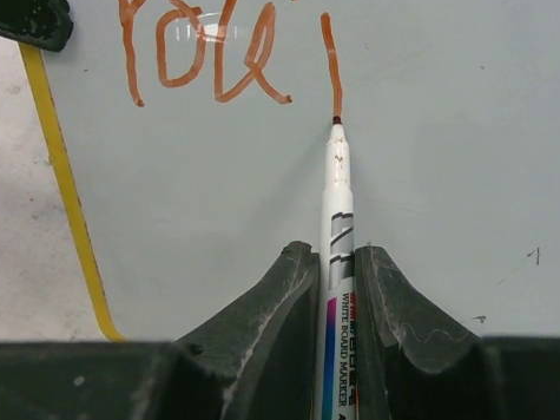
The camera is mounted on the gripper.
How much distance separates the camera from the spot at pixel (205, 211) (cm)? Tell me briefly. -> Estimated at 20.1 centimetres.
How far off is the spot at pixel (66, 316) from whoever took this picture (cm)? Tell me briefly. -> 27.3 centimetres, roughly.
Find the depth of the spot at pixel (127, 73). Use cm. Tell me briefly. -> The spot at pixel (127, 73) sits about 17.3 centimetres away.
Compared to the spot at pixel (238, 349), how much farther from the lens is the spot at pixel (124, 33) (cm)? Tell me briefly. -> It's 9.3 centimetres deeper.
